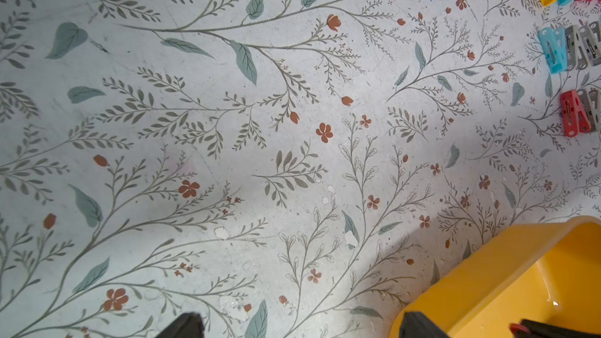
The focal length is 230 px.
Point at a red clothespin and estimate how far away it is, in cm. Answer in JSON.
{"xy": [575, 117], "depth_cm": 30.6}
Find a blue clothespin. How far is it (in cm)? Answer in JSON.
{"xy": [551, 39], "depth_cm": 30.8}
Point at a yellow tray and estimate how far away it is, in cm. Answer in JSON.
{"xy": [549, 273], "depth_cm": 28.5}
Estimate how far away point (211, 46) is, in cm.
20.4
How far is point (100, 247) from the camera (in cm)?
17.5
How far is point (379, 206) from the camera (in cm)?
23.7
